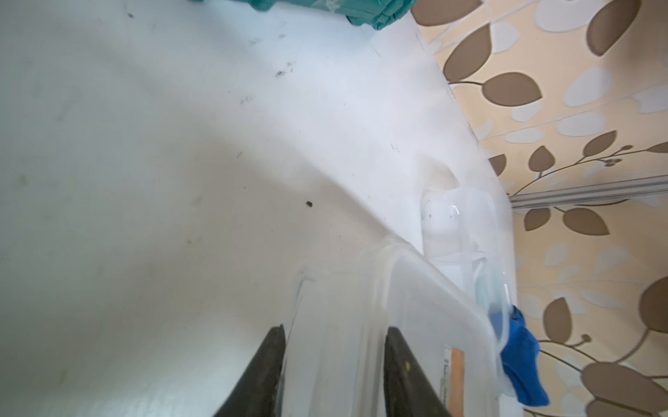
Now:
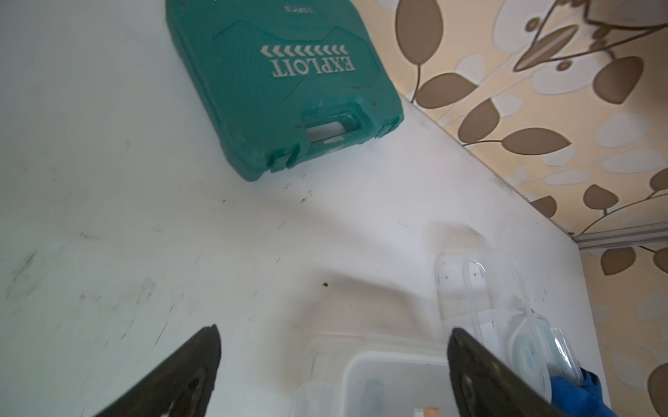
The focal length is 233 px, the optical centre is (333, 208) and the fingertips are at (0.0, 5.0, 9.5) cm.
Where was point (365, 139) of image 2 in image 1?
[361, 17]
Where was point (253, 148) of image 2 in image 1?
out of view
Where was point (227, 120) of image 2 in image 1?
out of view
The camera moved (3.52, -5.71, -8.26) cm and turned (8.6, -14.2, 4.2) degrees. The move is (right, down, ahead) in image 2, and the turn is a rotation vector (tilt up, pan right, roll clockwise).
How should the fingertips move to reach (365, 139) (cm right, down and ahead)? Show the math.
In image 1: (361, 17)
Lens distortion: small
Corrected for the turn = (361, 17) rotated by (-8.6, 14.2, -4.2) degrees = (404, 58)
Parallax in y = 58 - 139 = -81 px
Pixels from centre = 58 - 208 = -150 px
Depth = (focal length * move down - pixels from centre * move ahead) / parallax = (233 * (-5.71) - (-150) * (-8.26)) / (-81) = (-1330.43 - 1239) / (-81) = -2569.43 / (-81) = 31.7 cm
Right of the camera: about 4.4 cm
Down from the camera: about -8.8 cm
Offset = (right, down, depth) - fingertips = (4.4, -8.8, 31.7) - (0.0, 5.0, 9.5) = (4.4, -13.8, 22.2) cm
Would closing now pinch that exact spot? no
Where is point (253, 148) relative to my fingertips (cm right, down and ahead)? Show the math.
In image 1: out of view, so can't triangulate
Estimated depth: about 20.4 cm
Right of the camera: about -7.0 cm
Down from the camera: about -4.9 cm
Offset = (right, down, depth) - fingertips = (-7.0, -4.9, 20.4) - (0.0, 5.0, 9.5) = (-7.0, -9.9, 10.9) cm
Would closing now pinch that exact spot? no
